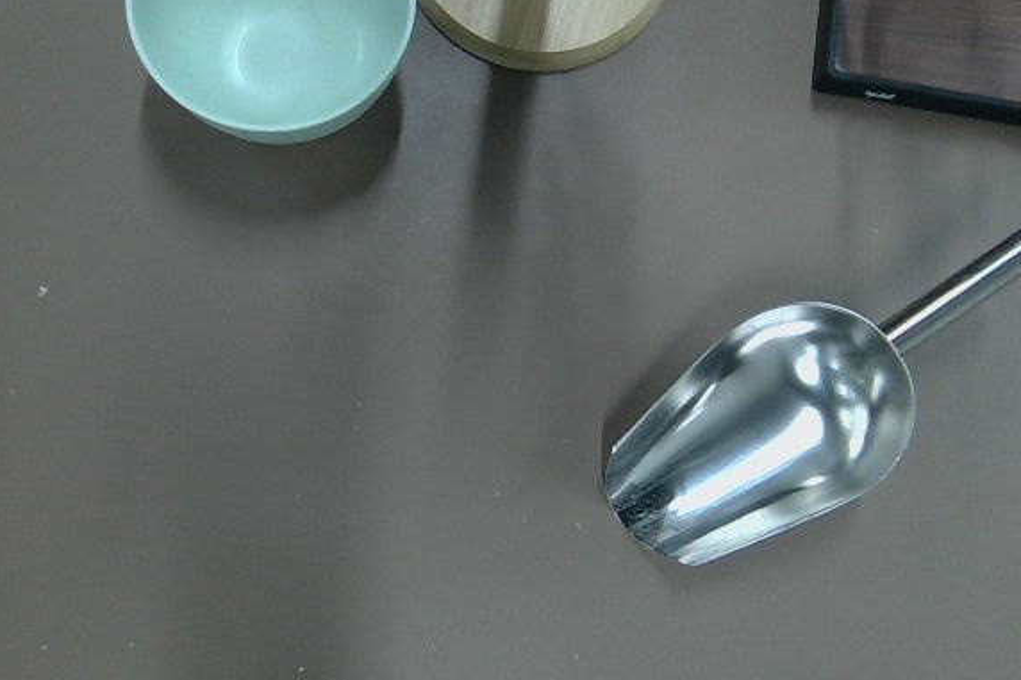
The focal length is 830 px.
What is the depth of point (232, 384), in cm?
41.6
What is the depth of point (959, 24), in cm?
45.0
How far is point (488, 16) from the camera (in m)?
0.437
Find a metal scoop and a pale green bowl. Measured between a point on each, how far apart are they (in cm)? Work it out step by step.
Metal scoop: pixel (789, 420), depth: about 40.2 cm
Pale green bowl: pixel (277, 45), depth: about 42.8 cm
Gap in the image plane: about 32.0 cm
Depth gap = 42.8 - 40.2 = 2.6 cm
Straight-line distance = sqrt(gap in the image plane^2 + depth gap^2) = sqrt(32.0^2 + 2.6^2) = 32.1 cm
